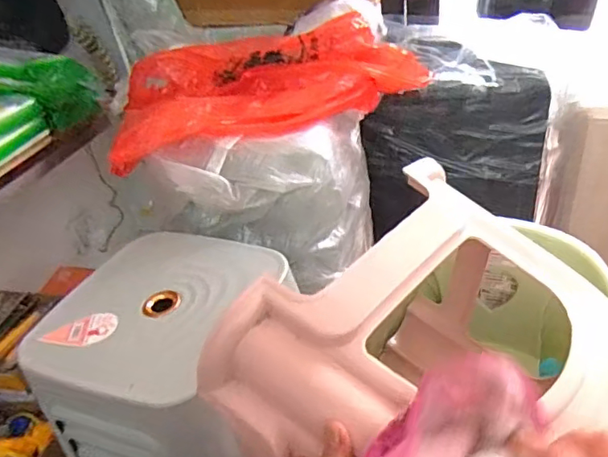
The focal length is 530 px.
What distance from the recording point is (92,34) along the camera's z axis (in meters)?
1.242

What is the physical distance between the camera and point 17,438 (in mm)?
952

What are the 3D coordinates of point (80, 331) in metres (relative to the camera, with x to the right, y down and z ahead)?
(-0.248, 0.117, 0.637)

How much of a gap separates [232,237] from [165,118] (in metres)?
0.199

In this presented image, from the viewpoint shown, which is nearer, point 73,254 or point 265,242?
point 265,242

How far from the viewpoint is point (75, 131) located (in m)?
0.941

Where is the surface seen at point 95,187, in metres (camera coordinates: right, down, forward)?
(-0.475, -0.094, 1.312)

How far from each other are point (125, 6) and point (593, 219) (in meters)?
1.003

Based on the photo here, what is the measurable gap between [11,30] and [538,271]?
1.097 m

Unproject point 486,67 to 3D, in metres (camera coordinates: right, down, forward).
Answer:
(0.339, -0.297, 0.943)

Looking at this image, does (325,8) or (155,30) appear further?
(155,30)

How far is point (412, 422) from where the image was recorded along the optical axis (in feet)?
1.071

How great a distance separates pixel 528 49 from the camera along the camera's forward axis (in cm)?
100.7

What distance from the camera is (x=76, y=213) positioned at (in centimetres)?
130.3

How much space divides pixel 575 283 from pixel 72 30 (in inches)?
46.46

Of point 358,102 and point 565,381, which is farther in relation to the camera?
point 358,102

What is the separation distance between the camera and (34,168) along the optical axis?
88.8 cm

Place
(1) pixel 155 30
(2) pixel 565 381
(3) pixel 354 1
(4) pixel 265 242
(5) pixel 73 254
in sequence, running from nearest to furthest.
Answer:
(2) pixel 565 381
(4) pixel 265 242
(3) pixel 354 1
(1) pixel 155 30
(5) pixel 73 254

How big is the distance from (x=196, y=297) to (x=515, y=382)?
1.408ft

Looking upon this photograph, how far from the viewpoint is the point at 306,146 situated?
768 millimetres

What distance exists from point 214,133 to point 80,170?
616 millimetres

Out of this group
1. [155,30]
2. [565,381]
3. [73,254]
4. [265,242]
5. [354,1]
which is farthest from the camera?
[73,254]

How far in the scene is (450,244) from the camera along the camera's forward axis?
45.3 cm
